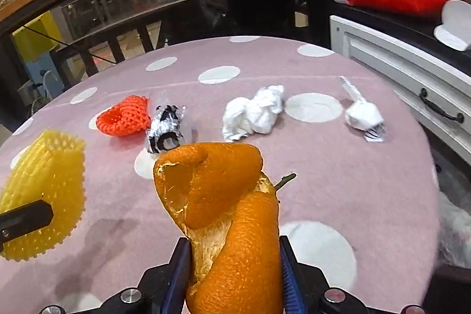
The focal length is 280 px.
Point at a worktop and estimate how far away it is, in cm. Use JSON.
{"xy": [368, 188], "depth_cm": 21.5}
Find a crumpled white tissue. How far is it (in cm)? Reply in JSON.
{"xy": [254, 114], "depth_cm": 27.9}
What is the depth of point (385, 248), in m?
0.174
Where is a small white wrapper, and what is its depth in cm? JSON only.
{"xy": [364, 118], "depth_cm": 24.7}
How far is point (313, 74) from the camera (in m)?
0.378
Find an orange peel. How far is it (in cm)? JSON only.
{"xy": [228, 255], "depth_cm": 9.3}
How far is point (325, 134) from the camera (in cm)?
27.6
